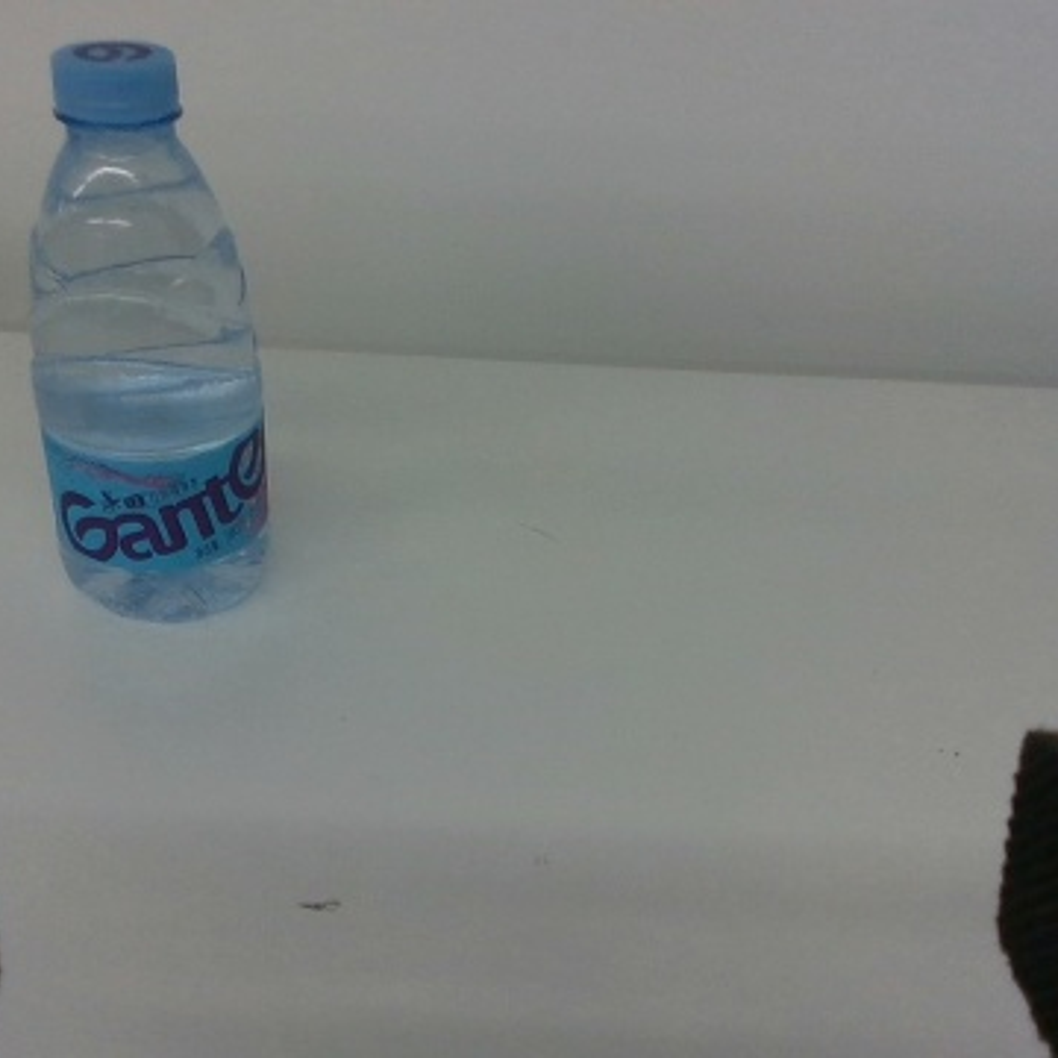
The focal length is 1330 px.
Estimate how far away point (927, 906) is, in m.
0.33
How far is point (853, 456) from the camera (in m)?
0.53
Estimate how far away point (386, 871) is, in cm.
33.2
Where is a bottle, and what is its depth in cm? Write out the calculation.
Pixel: (145, 357)
Endpoints: (33, 338), (247, 323)
Size in the image = sqrt((247 - 33)**2 + (338 - 323)**2) = 215 px
Real size ~ 6.0 cm
Depth = focal length * real size / size in the image = 1330 * 6.0 / 215 = 37.1 cm
